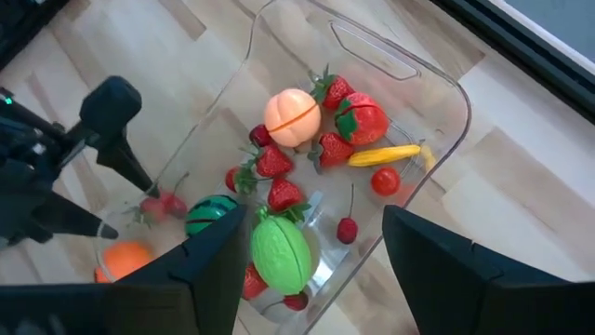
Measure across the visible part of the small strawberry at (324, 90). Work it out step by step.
True span ≈ 3.2 cm
Endpoints: (316, 99), (340, 76)
Apparent span = √((340 − 316)² + (99 − 76)²) = 33 px
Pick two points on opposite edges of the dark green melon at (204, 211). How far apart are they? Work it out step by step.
True span ≈ 4.5 cm
Endpoints: (185, 225), (228, 196)
Apparent span = √((228 − 185)² + (225 − 196)²) = 52 px
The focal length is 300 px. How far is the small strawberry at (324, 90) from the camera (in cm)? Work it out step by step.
Distance = focal length × true span / apparent span = 300 × 3.2 / 33 = 29.1 cm
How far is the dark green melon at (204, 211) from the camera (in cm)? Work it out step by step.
Distance = focal length × true span / apparent span = 300 × 4.5 / 52 = 26.0 cm
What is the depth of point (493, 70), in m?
0.282
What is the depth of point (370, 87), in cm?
30.7
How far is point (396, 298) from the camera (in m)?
0.271
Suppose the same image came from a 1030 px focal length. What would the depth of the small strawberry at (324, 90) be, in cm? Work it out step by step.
Distance = focal length × true span / apparent span = 1030 × 3.2 / 33 = 99.9 cm
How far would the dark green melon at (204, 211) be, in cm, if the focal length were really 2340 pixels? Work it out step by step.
Distance = focal length × true span / apparent span = 2340 × 4.5 / 52 = 202.5 cm
